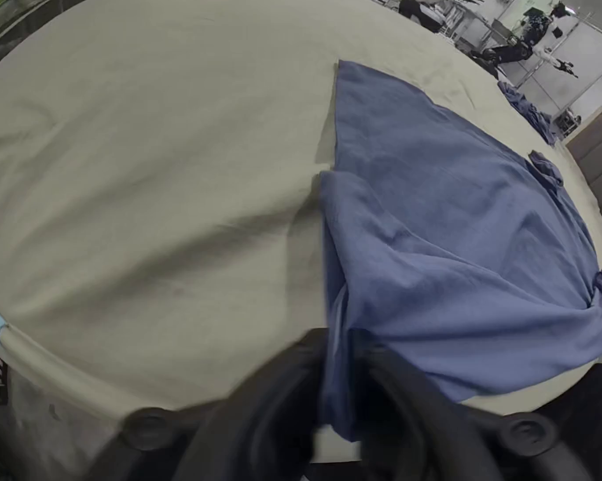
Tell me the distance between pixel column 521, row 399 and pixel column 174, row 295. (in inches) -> 11.1
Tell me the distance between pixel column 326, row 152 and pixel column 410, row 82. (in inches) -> 9.3
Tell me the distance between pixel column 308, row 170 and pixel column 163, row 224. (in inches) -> 3.8
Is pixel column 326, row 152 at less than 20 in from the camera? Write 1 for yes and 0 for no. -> 1
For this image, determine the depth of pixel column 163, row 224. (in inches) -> 4.9
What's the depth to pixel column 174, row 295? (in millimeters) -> 113
